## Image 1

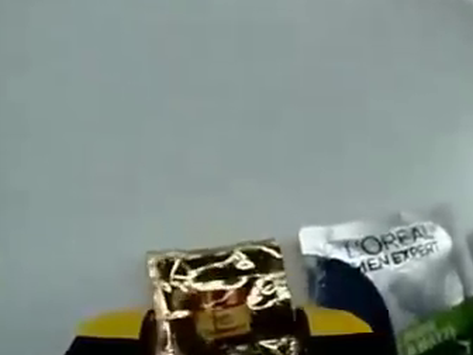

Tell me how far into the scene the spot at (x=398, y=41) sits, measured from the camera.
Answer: 0.285 m
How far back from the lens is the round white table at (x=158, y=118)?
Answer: 0.182 m
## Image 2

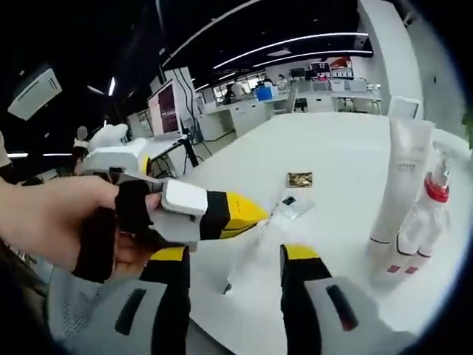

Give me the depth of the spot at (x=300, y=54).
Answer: 3.649 m
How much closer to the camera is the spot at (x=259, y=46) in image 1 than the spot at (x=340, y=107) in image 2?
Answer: 3.038 m
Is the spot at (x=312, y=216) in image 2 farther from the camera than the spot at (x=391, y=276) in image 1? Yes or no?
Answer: yes
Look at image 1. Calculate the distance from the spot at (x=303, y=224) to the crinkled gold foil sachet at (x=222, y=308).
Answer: 0.061 m
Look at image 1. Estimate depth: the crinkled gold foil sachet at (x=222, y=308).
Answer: 0.122 m
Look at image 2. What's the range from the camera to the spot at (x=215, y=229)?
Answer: 0.119 m
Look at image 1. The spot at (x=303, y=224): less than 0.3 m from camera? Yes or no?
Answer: yes
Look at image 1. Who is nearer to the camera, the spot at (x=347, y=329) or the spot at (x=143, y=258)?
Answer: the spot at (x=347, y=329)
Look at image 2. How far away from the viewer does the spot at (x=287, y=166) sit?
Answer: 0.419 m
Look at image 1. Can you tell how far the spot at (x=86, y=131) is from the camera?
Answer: 0.172 m
